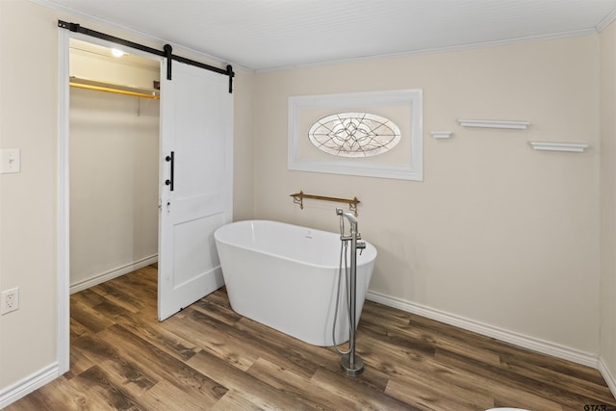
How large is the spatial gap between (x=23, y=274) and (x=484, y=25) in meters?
3.12

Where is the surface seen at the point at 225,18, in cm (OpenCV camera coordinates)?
(-52, -118, 220)

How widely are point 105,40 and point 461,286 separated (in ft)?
10.2

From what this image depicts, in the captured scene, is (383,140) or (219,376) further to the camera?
(383,140)

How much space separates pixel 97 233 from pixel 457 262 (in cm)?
337

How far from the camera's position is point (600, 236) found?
2.27m

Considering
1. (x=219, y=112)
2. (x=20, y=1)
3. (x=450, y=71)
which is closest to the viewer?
(x=20, y=1)

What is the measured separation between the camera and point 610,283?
213cm

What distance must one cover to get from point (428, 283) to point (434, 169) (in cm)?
95

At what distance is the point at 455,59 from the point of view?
8.71 ft

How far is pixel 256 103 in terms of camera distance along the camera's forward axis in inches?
147

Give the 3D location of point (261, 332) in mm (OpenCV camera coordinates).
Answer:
(-360, 979, 2686)

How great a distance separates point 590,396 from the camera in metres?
2.05

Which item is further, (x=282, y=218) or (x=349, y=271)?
(x=282, y=218)

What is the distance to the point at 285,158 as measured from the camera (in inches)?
142

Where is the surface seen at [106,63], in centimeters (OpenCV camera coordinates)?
(-190, -134, 328)

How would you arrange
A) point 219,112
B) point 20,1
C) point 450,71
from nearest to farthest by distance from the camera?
point 20,1 < point 450,71 < point 219,112

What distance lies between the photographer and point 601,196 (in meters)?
2.23

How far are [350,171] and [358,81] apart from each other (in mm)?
803

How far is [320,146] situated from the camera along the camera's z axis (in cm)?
339

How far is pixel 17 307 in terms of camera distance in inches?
76.5

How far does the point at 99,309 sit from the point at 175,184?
1272 millimetres

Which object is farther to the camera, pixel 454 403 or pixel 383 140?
pixel 383 140
